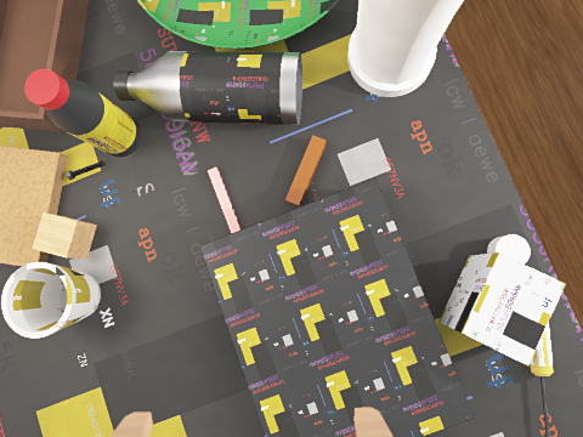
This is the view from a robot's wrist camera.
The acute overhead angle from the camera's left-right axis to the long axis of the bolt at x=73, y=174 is 19 degrees.
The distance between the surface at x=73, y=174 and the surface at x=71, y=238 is 3.2 inches.
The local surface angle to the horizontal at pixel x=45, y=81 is 0 degrees.
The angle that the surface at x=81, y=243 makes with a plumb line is 0 degrees.
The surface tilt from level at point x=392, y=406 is 0 degrees.
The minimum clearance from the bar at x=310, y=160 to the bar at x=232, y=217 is 2.2 inches.
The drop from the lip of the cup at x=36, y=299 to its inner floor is 2.6 inches.
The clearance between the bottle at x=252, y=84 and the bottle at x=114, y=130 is 0.3 inches.
